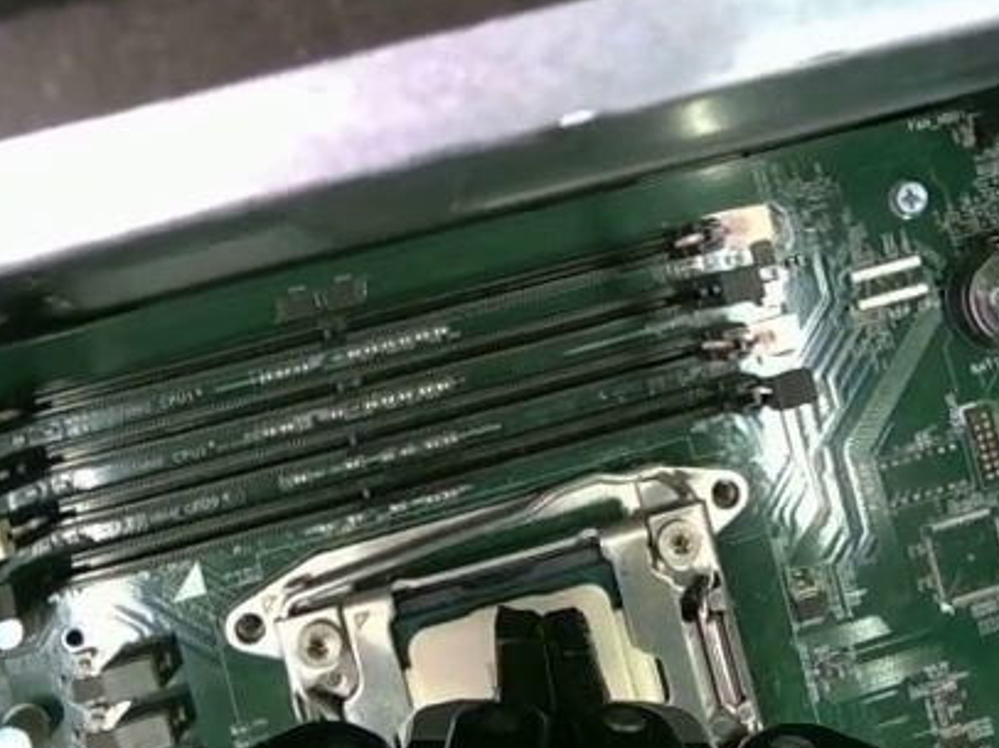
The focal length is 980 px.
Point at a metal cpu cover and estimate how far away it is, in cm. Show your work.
Position in the image: (377, 631)
Edge pixels: (242, 604), (729, 604)
Size in the image = 729 − 242 = 487 px
True size ≈ 9.2 cm
Distance = focal length × true size ÷ size in the image = 980 × 9.2 ÷ 487 = 18.5 cm
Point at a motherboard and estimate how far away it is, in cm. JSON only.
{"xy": [1, 569], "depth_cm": 17.1}
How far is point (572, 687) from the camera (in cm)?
12.4
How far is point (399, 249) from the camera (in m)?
0.188
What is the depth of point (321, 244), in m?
0.181
